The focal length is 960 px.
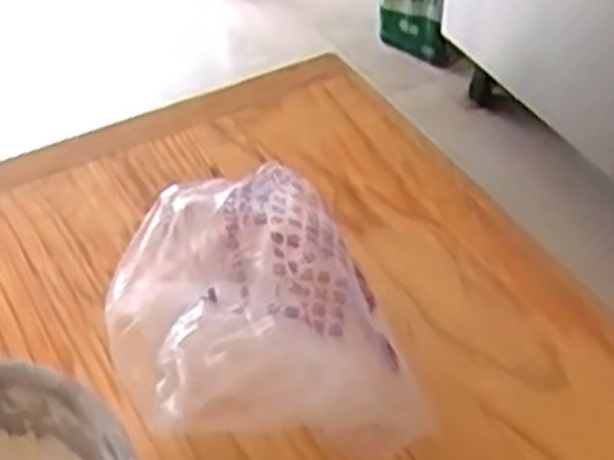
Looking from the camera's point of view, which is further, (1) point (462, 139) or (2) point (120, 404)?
(1) point (462, 139)

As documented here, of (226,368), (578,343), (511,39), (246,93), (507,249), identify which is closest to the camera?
(226,368)

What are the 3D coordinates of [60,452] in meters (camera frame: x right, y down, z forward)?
(-0.179, 0.161, 0.692)

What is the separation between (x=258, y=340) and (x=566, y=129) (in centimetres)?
150.4

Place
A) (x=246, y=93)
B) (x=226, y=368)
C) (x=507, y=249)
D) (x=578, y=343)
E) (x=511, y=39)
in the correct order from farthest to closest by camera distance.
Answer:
(x=511, y=39) → (x=246, y=93) → (x=507, y=249) → (x=578, y=343) → (x=226, y=368)

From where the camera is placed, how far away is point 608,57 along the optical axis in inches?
75.33

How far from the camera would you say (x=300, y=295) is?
2.334 feet

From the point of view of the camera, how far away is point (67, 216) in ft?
3.200

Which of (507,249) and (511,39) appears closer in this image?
(507,249)

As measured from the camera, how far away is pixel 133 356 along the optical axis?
0.719 m

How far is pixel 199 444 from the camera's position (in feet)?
2.252

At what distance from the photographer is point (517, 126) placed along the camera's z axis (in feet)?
7.330

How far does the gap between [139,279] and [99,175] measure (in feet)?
1.103

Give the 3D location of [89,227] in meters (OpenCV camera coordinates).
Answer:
(-0.220, -0.002, 0.964)

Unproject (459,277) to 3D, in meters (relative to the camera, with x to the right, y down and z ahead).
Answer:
(0.130, 0.040, 0.824)

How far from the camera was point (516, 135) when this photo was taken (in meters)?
2.227

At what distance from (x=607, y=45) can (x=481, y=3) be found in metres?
0.470

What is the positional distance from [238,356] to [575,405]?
9.99 inches

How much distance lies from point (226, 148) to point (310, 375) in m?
0.386

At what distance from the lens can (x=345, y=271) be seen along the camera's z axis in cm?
70.9

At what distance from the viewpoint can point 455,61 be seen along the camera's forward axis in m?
2.598

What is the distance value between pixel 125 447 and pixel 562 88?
1.657 meters

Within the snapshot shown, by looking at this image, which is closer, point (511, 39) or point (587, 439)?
point (587, 439)
